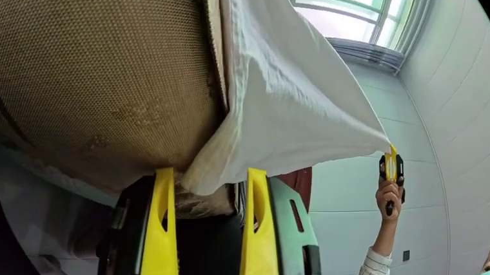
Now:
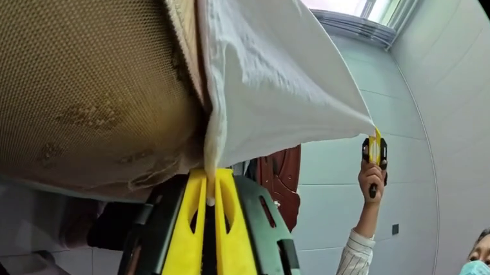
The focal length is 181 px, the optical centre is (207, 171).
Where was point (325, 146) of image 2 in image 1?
[338, 172]
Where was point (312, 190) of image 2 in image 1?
[326, 217]
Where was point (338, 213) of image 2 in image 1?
[352, 240]
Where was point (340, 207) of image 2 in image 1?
[354, 234]
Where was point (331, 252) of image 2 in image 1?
out of view
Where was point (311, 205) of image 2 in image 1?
[325, 232]
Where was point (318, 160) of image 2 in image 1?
[331, 187]
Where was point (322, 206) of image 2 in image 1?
[336, 233]
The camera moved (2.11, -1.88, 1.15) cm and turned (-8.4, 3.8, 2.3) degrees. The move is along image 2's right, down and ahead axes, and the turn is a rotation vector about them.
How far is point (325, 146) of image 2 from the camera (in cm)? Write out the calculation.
Same point in image 1: (338, 172)
Lens distortion: too large to triangulate
Depth by eye ≈ 166.9 cm
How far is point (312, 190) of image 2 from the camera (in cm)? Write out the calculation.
Same point in image 1: (326, 217)
Lens distortion: too large to triangulate
Depth by eye ≈ 159.6 cm
